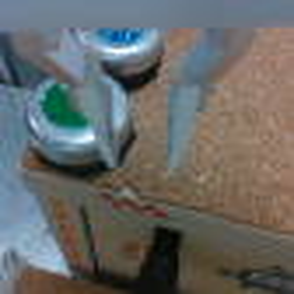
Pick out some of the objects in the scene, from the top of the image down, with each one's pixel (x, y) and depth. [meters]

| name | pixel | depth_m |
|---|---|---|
| green silver push button | [61, 134] | 0.227 |
| brown cork block | [239, 159] | 0.267 |
| cork-topped white box | [229, 197] | 0.250 |
| black cable plug | [159, 274] | 0.285 |

